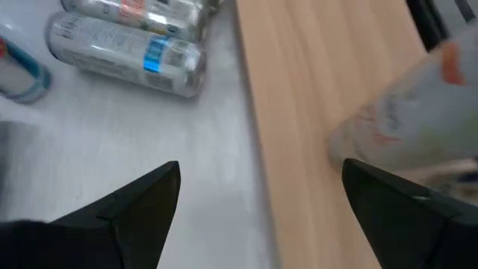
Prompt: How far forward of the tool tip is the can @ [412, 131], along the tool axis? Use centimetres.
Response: 2.3 cm forward.

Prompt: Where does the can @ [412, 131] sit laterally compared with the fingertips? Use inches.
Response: Roughly 3.2 in right for the can @ [412, 131].

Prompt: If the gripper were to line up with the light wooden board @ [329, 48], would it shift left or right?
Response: Going by the photo, right.

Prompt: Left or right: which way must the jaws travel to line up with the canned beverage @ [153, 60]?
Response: Left for the canned beverage @ [153, 60].

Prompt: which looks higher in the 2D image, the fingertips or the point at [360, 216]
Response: The fingertips are higher in the 2D image.

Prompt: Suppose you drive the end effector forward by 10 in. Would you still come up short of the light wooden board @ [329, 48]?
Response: No

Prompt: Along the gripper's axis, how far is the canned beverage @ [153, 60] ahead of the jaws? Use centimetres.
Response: I'd say 15.2 cm.

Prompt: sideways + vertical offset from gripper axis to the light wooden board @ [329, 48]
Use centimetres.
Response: Go 8.7 cm right and 5.0 cm up.

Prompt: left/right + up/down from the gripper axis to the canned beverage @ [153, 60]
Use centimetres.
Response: It's 9.4 cm left and 4.0 cm up.

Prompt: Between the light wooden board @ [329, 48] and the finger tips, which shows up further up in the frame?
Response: The light wooden board @ [329, 48] is further up in the frame.

